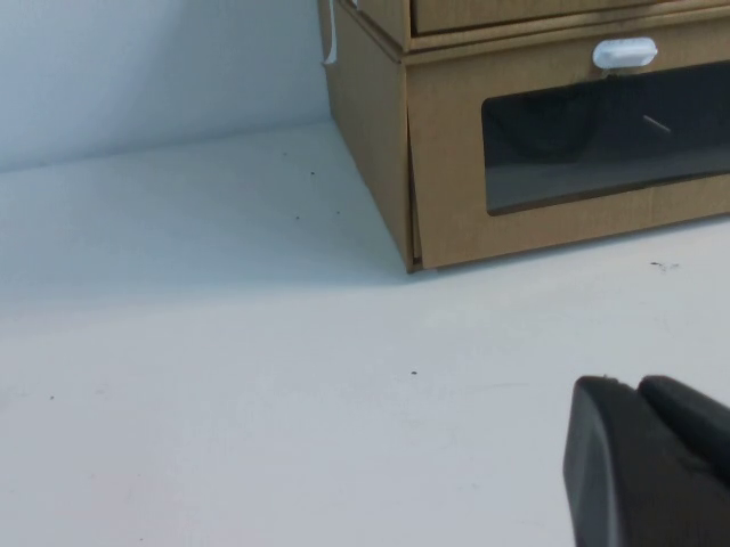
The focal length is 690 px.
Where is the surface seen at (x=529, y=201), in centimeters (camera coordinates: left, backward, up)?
(-11.1, -45.4, 5.2)

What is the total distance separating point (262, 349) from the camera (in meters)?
0.419

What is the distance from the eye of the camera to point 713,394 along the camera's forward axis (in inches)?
13.72

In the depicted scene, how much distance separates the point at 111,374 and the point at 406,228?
205mm

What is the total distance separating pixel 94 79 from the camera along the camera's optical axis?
700 mm

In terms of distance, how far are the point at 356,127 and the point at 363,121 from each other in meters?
0.039

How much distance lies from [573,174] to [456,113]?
0.093 m

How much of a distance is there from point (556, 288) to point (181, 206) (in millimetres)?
333

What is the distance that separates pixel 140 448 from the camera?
0.358 meters

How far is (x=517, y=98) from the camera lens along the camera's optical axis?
0.417m

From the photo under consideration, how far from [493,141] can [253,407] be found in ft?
0.704

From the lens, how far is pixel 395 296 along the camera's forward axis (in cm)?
45.4

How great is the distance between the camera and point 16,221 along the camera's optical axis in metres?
0.615

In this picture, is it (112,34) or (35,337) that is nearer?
(35,337)

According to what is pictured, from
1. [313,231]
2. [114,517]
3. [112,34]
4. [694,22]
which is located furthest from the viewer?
[112,34]

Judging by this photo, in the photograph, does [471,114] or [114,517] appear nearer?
[114,517]

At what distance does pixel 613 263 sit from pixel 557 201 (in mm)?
56

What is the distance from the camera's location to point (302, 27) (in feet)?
2.336

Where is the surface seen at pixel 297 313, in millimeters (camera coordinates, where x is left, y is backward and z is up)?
(41, -447, -22)

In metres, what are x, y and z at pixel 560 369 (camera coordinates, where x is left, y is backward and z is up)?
(-0.109, -0.377, -0.049)

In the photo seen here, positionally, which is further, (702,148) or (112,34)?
(112,34)

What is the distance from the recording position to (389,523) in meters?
0.303

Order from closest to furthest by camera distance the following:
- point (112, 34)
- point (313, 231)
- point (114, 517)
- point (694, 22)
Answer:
1. point (114, 517)
2. point (694, 22)
3. point (313, 231)
4. point (112, 34)
